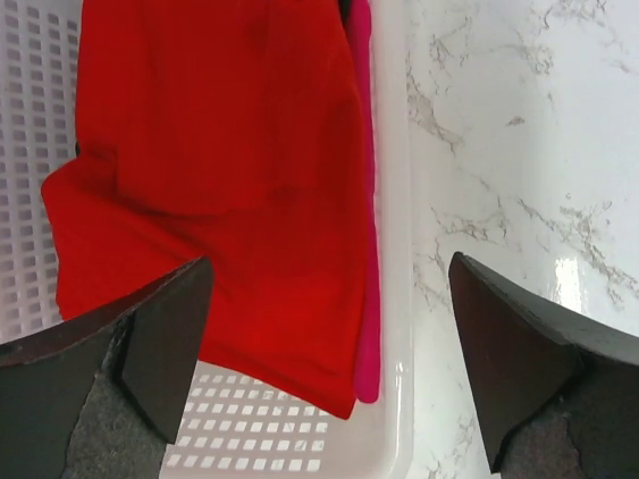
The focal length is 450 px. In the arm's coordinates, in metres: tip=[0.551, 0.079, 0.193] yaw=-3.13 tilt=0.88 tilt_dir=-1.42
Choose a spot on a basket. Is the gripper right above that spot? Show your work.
Basket: pixel (244, 428)
Spot straight below the gripper: (354, 243)
Gap right in the picture ≈ -0.076 m
Gap up in the picture ≈ -0.123 m
Picture right, in the arm's axes = (cos(yaw), sin(yaw)) = (cos(-3.13), sin(-3.13)) = (-1.000, -0.012)
Picture up, in the arm's axes = (-sin(yaw), cos(yaw)) = (0.012, -1.000)
Move = gap right × picture right + gap up × picture up = -0.076 × (-1.000, -0.012) + (-0.123) × (0.012, -1.000) = (0.075, 0.124) m
Target = tip + move = (0.551, 0.079) + (0.075, 0.124) = (0.626, 0.203) m
Length of the move = √(0.075² + 0.124²) = 0.145 m
Lined up (within 0.02 m)? 0.145 ≥ 0.02, so no
